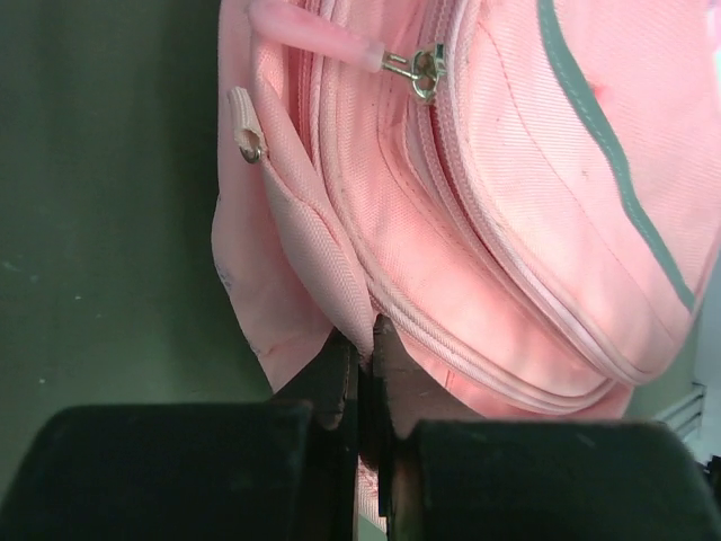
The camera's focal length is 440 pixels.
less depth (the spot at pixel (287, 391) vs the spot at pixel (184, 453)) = spot at pixel (184, 453)
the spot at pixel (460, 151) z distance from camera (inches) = 5.7
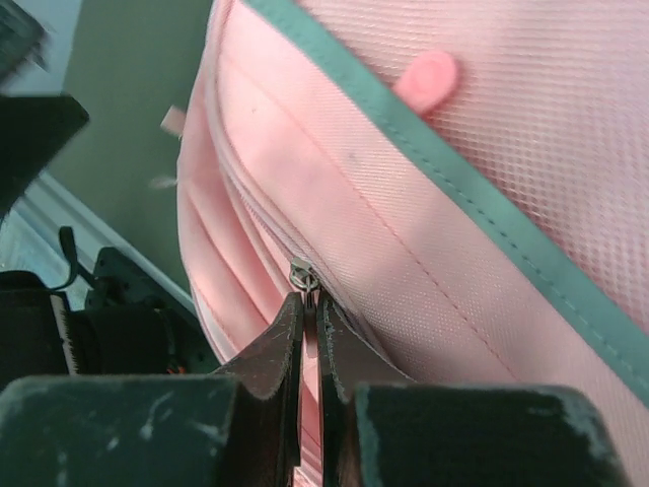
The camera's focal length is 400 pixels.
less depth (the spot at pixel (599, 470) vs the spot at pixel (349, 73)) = spot at pixel (599, 470)
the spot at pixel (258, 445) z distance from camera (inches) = 1.6
